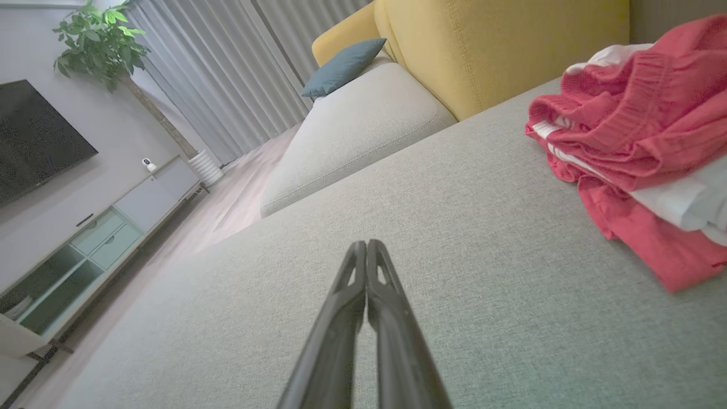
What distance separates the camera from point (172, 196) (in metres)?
2.679

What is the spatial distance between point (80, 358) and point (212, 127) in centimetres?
321.4

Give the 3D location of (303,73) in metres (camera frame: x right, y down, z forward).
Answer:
(-0.760, -1.915, 3.458)

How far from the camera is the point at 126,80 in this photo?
2.832 meters

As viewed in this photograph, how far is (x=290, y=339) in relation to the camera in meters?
0.254

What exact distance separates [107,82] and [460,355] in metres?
4.027

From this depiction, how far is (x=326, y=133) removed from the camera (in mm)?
831

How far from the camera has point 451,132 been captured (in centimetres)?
42.6

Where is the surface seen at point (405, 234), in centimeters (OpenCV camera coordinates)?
(4.1, 0.8, 27.6)

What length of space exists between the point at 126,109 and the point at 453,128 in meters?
3.804

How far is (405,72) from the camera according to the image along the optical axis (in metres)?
1.115

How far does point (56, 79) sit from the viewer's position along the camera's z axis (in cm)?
232.0

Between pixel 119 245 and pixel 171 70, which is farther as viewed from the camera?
pixel 171 70

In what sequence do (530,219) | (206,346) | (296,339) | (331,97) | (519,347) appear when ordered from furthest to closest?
(331,97)
(206,346)
(296,339)
(530,219)
(519,347)

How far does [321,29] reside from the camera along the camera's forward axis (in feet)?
10.482

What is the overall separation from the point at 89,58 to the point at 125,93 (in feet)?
1.640

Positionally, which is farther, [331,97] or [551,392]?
[331,97]

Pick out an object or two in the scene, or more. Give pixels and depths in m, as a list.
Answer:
- blue pillow (343, 65): 1.605 m
- garment (636, 137): 0.144 m
- plant (102, 40): 2.504 m
- TV cabinet (85, 249): 1.860 m
